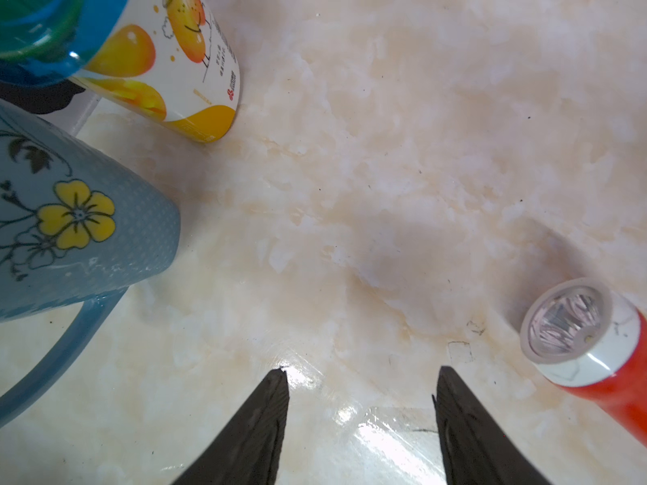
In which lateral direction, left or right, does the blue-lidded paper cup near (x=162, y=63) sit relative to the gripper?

Left.

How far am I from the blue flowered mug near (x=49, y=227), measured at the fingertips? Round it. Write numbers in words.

Five inches.

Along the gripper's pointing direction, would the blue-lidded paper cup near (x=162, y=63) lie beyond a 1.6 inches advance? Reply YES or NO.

YES.

